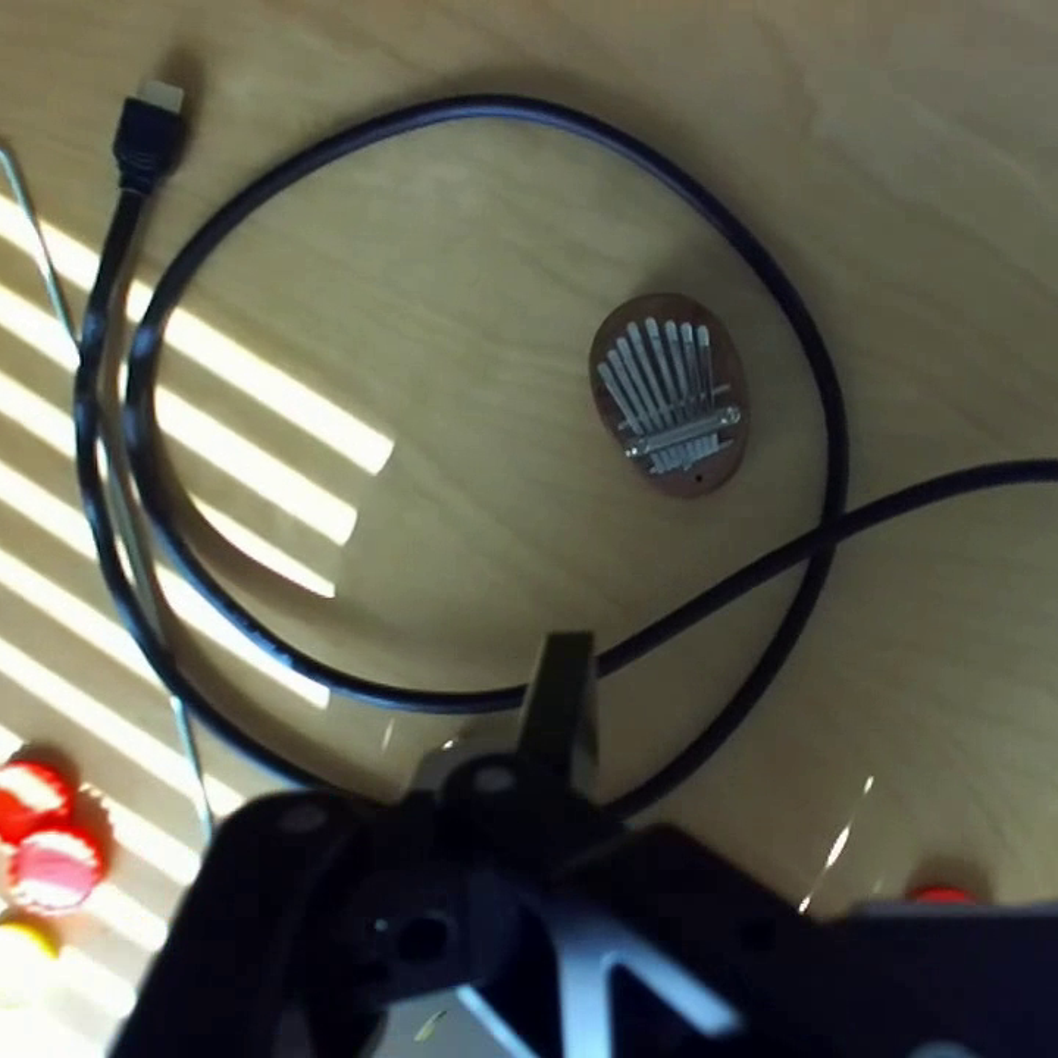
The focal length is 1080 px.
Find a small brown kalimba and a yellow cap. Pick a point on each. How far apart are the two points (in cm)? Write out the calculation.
Small brown kalimba: at (670, 393), depth ≈ 36.2 cm
Yellow cap: at (12, 958), depth ≈ 40.0 cm
Difference in the image plane ≈ 31.9 cm
Depth difference = 40.0 - 36.2 = 3.8 cm
Distance = √(difference in the image plane² + depth difference²) = √(31.9² + 3.8²) = 32.1 cm
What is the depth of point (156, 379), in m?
0.392
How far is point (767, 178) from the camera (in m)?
0.373
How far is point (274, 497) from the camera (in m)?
0.391
